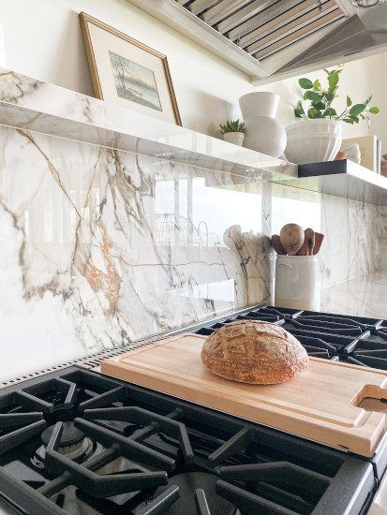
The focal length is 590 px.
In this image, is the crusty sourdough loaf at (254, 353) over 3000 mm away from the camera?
no
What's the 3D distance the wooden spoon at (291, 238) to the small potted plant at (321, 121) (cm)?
40.7
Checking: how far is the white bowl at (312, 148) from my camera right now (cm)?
199.5
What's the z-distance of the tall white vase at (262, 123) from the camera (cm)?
180.4
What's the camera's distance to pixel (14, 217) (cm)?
135.6
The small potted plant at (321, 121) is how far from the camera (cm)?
198.0
